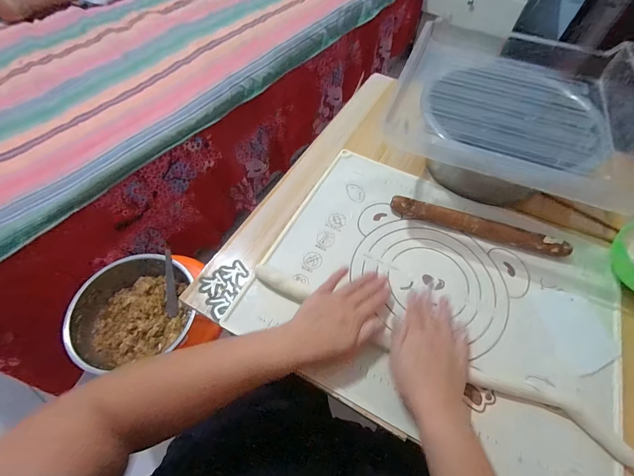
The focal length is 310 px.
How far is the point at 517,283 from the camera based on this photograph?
472 mm

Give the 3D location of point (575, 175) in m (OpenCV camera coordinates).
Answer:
(0.378, -0.091, 0.451)

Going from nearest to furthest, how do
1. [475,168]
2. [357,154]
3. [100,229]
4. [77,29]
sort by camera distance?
[475,168] < [357,154] < [100,229] < [77,29]

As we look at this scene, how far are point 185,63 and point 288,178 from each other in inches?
21.24

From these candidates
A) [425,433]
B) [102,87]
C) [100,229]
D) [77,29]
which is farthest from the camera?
[77,29]

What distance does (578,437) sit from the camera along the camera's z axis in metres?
0.38

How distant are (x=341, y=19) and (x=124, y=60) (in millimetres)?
705

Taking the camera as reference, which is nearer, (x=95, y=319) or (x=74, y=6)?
(x=95, y=319)

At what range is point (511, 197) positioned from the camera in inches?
20.06

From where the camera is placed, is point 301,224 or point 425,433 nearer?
point 425,433

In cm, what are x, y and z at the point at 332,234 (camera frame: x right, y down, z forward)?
(2.6, -0.6, 51.1)

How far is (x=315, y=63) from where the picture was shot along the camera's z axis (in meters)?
1.07

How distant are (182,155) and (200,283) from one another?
0.45 meters

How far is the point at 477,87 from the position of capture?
556 mm

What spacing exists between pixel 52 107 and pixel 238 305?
0.69 m

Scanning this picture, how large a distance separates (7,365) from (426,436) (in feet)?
2.57

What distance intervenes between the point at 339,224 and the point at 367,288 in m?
0.13

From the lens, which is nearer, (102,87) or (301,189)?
(301,189)

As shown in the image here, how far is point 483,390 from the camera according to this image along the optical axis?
15.38 inches

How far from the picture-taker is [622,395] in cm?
39.0

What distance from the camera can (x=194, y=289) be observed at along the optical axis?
45.6 centimetres

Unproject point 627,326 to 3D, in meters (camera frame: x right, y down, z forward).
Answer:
(0.444, 0.127, 0.441)

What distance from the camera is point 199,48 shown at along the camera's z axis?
865mm
